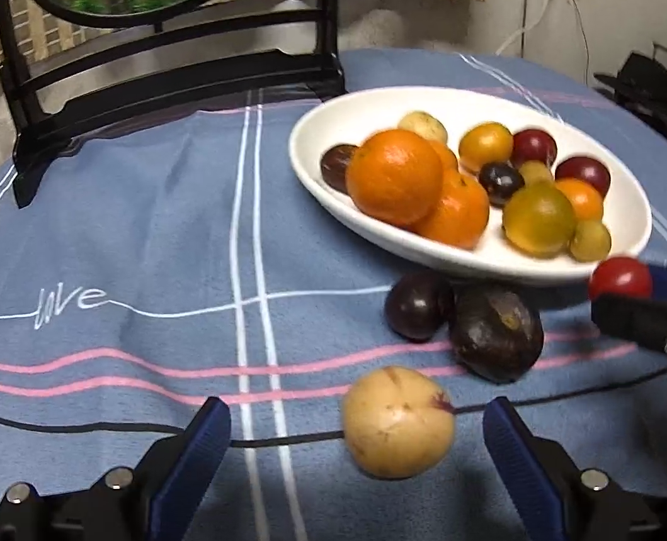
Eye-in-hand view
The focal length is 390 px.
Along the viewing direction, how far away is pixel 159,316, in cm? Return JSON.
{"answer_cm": 18.0}
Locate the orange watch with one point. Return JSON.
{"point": null}
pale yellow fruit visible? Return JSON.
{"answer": true}
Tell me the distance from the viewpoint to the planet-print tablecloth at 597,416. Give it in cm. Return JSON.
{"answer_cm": null}
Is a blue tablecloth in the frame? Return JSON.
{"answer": true}
